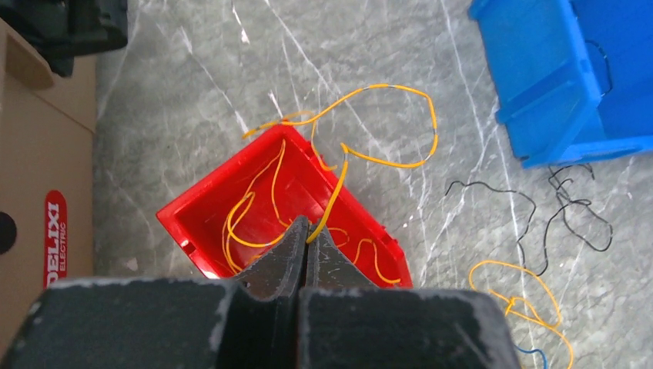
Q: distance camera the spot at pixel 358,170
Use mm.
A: roughly 343 millimetres
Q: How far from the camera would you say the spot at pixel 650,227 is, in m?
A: roughly 0.380 metres
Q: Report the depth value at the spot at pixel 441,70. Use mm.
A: roughly 382 millimetres
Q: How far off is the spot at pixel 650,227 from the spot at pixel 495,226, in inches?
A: roughly 7.7 inches
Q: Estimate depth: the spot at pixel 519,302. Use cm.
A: roughly 33.9 centimetres
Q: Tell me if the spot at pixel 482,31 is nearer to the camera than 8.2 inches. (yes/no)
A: no
